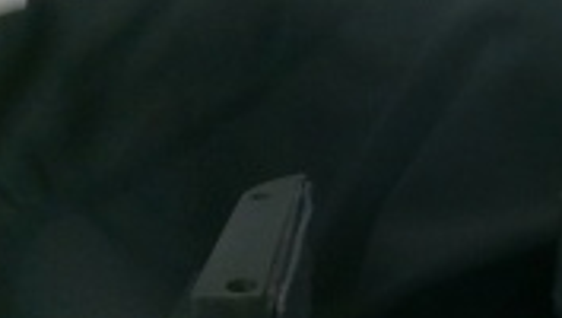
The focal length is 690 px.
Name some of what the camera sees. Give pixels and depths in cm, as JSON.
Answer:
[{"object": "cloth", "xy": [338, 46], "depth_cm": 20.0}]

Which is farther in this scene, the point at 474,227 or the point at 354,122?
the point at 354,122

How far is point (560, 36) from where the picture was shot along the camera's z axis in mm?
177

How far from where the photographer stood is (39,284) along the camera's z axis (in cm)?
16.2

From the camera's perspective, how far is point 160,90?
0.198 meters

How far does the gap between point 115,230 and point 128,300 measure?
0.076 feet

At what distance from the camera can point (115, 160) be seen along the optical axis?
0.184m

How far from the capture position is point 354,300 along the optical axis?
139mm

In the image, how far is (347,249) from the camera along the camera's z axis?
0.153m

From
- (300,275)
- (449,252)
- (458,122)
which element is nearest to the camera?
(300,275)

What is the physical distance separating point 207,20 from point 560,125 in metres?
0.107

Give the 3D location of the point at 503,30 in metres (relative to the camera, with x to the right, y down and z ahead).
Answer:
(0.061, -0.035, 0.184)

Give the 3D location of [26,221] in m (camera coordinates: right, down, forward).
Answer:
(-0.061, 0.015, 0.176)

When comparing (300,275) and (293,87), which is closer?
(300,275)

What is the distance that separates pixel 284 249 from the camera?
83 mm

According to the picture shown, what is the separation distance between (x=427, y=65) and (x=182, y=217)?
0.075 meters

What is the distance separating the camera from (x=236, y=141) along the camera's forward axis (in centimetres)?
18.5

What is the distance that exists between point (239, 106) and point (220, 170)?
0.071 ft
